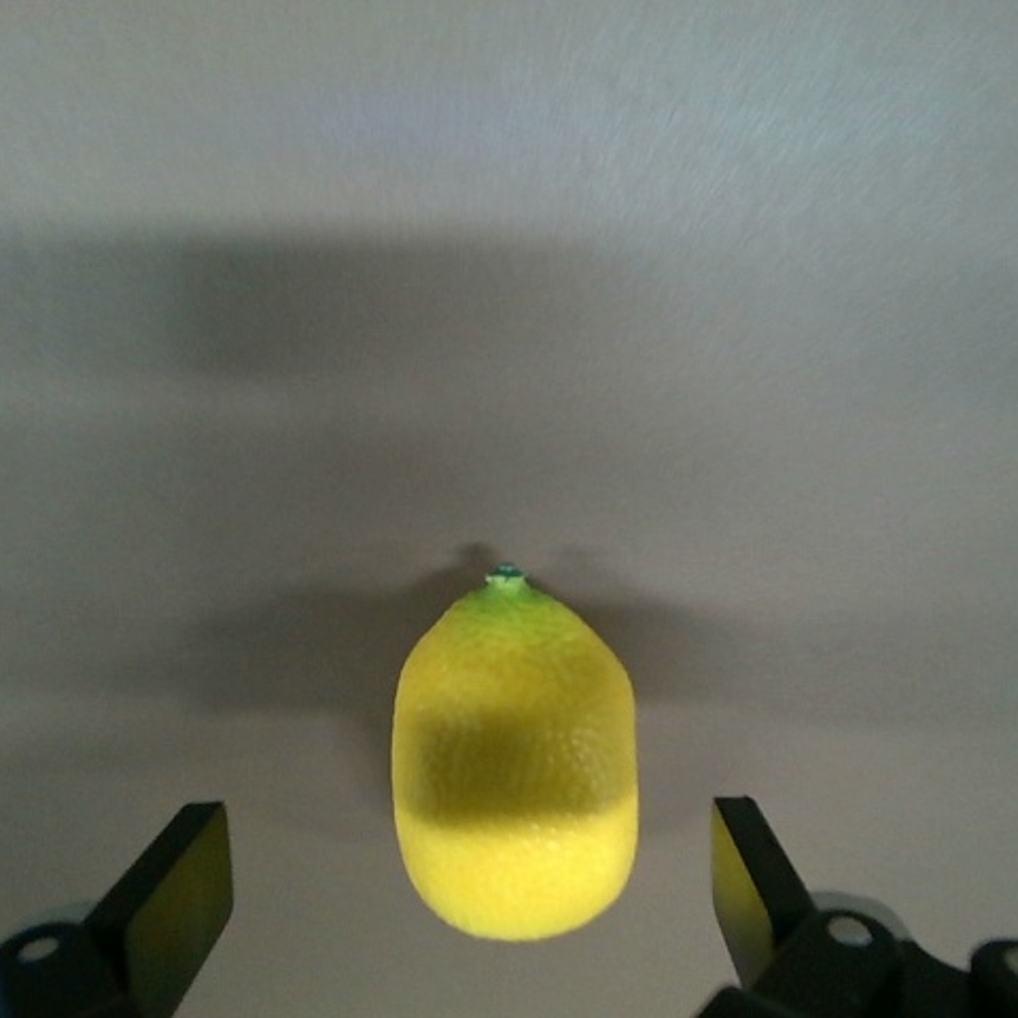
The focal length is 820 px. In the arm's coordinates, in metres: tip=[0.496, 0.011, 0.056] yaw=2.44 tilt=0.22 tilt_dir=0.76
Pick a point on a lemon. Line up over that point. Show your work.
Lemon: at (514, 705)
Spot straight below the gripper: (474, 791)
Error right in the picture: about 0.008 m
Error up in the picture: about 0.016 m
Picture right, in the arm's axes = (cos(yaw), sin(yaw)) = (cos(2.44), sin(2.44)) = (-0.764, 0.645)
Picture up, in the arm's axes = (-sin(yaw), cos(yaw)) = (-0.645, -0.764)
Move = error right * picture right + error up * picture up = 0.008 * (-0.764, 0.645) + 0.016 * (-0.645, -0.764) = (-0.016, -0.007) m
New position = tip + move = (0.496, 0.011) + (-0.016, -0.007) = (0.480, 0.004) m
Length of the move = sqrt((-0.016)^2 + (-0.007)^2) = 0.017 m
Lined up already (within 0.02 m)? 0.017 < 0.02, so yes
